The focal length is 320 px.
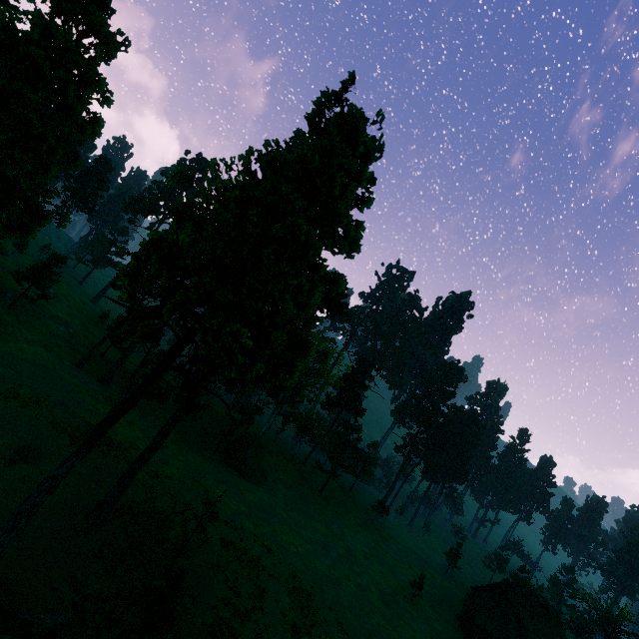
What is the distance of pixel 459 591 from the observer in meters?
56.3

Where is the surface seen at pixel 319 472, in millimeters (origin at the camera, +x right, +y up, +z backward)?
(101, -30880, -64375)

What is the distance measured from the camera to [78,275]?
7869 cm

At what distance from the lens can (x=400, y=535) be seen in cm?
6506

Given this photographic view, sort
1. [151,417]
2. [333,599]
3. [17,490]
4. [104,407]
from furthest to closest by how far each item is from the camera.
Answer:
[151,417]
[104,407]
[333,599]
[17,490]

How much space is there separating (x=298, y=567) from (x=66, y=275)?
74875 mm

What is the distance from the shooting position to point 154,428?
42.9m

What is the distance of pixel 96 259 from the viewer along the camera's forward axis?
69.4m

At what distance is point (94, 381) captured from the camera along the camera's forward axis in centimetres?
4103

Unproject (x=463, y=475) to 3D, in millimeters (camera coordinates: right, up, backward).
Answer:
(33557, -36343, -74312)

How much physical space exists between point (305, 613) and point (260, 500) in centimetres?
1616

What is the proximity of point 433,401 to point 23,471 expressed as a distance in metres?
68.5

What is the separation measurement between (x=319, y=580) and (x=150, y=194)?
7592cm

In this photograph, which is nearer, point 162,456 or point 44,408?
point 44,408

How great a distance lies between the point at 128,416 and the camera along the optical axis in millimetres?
40156

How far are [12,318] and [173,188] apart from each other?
145ft

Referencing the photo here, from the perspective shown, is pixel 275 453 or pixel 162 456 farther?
pixel 275 453

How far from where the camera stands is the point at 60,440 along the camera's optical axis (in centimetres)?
2655

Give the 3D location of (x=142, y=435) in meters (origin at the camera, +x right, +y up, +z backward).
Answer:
(-21.36, -14.02, -38.50)

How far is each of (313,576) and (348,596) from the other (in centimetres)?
513

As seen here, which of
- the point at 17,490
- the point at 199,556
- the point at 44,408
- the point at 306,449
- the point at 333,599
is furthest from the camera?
the point at 306,449

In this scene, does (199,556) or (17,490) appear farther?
(199,556)

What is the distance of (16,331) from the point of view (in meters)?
35.6
